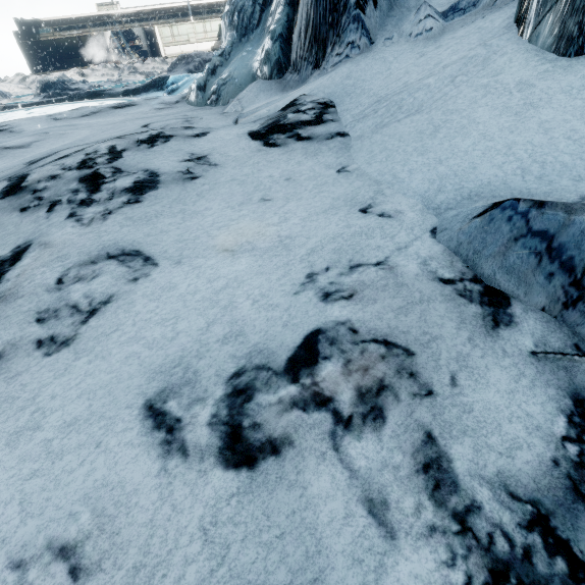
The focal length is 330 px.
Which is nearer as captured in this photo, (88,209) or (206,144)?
(88,209)

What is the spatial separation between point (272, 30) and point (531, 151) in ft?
31.2

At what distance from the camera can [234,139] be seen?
590cm

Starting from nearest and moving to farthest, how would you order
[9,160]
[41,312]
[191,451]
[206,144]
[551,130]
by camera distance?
[191,451] < [41,312] < [551,130] < [206,144] < [9,160]

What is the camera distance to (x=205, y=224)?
143 inches

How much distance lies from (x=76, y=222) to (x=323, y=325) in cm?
334

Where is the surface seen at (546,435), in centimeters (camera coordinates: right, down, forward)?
(121, 68, 157)

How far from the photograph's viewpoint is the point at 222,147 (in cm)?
567

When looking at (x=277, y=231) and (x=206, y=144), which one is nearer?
(x=277, y=231)

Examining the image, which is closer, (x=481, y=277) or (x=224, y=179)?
(x=481, y=277)

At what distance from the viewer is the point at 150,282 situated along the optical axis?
9.07 feet

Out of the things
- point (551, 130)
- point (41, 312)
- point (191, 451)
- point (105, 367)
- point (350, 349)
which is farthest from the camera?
point (551, 130)

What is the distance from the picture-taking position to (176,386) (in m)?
1.91

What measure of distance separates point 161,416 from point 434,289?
6.34 ft

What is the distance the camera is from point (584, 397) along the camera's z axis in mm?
1729

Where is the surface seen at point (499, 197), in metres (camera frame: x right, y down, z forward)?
(1.87, -0.86, 2.99)

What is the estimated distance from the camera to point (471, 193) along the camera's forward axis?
3175 millimetres

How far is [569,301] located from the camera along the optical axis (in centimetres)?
213

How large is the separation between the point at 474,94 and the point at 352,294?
3980 millimetres

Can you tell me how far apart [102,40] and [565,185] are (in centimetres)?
4712

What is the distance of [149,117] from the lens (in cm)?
1090

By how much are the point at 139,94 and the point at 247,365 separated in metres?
21.1

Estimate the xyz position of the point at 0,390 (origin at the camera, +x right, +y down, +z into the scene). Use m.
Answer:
(-1.88, 0.63, 2.06)
